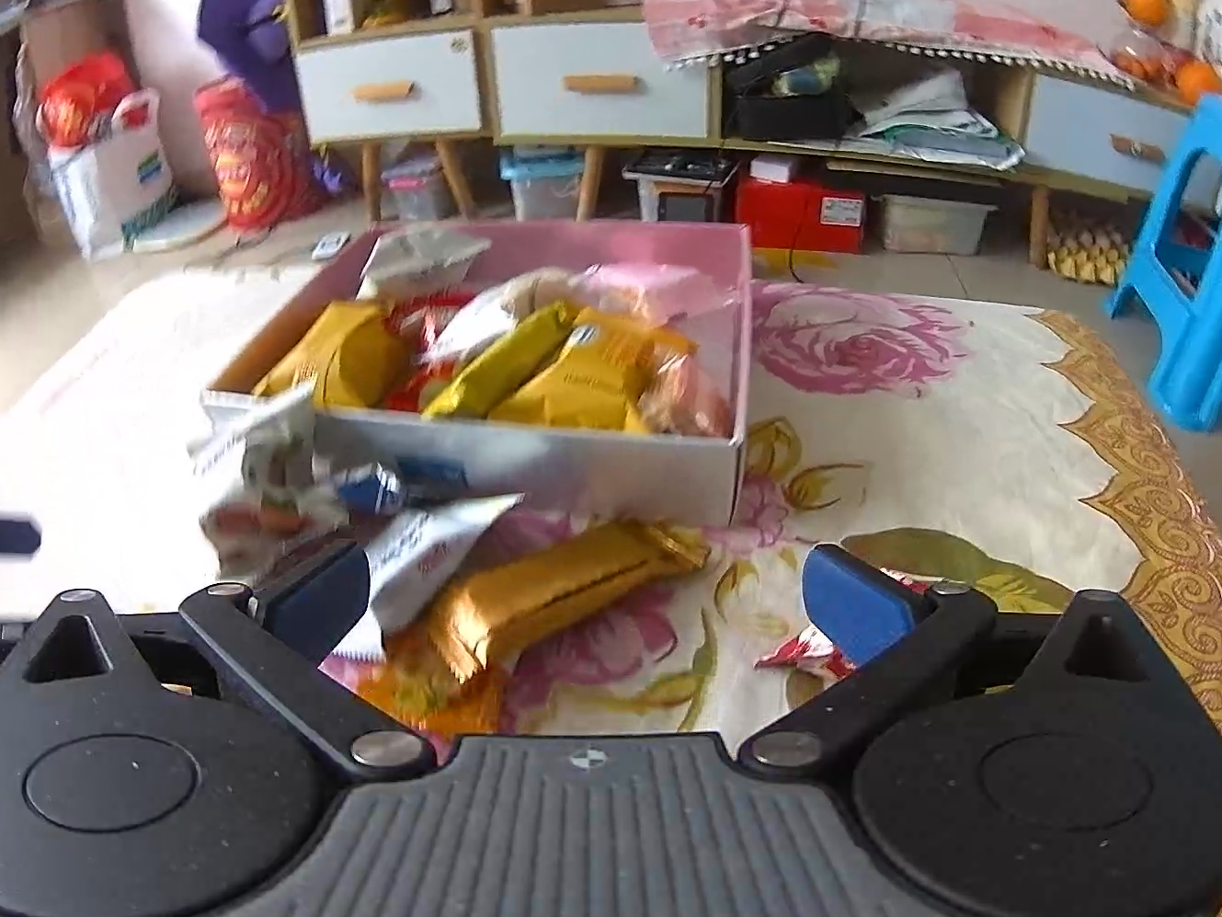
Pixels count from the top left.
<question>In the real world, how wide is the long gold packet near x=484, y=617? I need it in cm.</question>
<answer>2.8 cm.</answer>
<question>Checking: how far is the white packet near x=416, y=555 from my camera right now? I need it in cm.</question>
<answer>22.6 cm.</answer>
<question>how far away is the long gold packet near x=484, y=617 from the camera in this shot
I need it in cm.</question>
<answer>21.0 cm.</answer>
